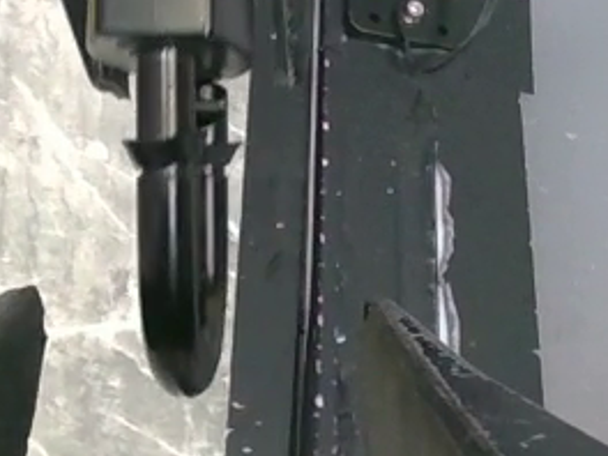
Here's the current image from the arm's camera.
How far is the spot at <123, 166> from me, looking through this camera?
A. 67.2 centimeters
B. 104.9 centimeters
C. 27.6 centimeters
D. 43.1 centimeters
D.
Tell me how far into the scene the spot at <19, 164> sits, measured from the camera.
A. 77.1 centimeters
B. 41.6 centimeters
B.
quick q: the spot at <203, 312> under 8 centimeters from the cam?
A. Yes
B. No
B.
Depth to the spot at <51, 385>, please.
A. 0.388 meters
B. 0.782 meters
A.
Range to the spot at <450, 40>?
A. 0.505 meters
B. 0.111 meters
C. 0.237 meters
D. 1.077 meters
A.
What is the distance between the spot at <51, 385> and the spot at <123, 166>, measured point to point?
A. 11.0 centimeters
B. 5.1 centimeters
A.
